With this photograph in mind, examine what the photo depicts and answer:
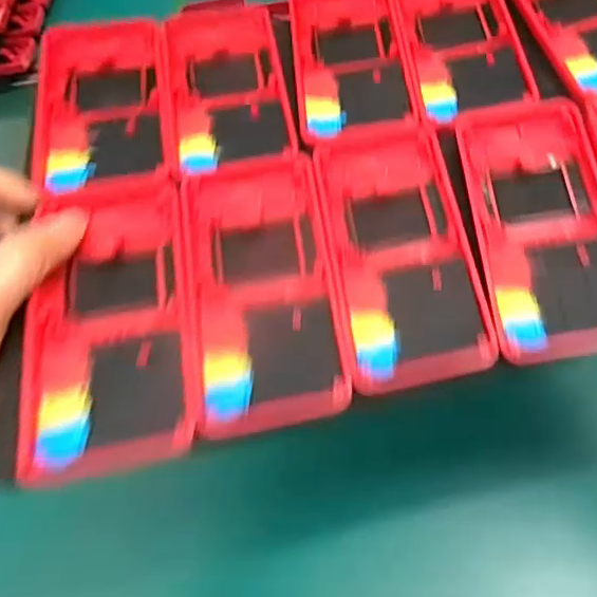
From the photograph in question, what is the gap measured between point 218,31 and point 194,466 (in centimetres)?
40.9

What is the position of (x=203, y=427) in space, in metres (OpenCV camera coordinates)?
(-0.034, 0.048, 0.255)

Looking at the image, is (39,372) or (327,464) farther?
(327,464)

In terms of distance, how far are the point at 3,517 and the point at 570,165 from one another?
0.468m

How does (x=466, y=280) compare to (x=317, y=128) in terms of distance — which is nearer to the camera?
(x=466, y=280)

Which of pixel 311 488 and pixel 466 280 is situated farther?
pixel 311 488

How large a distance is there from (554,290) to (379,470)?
46.5cm

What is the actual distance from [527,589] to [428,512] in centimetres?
12.4

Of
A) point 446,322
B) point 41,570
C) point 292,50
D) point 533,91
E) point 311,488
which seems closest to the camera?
point 446,322

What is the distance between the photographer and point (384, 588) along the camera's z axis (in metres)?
0.674

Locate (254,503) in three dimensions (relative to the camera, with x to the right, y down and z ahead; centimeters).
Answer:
(-3.7, 19.7, 65.3)

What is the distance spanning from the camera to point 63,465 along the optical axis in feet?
0.837

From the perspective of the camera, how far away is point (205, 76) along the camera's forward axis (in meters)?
0.357

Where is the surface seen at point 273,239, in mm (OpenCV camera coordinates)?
(-10, -29, 297)

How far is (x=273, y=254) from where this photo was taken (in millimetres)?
294

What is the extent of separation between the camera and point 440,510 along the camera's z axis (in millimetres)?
678

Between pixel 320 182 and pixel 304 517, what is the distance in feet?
1.533

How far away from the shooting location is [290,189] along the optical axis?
0.984ft

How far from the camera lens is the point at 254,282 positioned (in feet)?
0.944

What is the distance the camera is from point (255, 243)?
0.298 metres

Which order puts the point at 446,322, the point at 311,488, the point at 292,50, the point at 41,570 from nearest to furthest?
the point at 446,322, the point at 292,50, the point at 41,570, the point at 311,488

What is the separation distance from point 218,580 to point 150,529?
0.286 feet

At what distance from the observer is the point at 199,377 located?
0.261 m
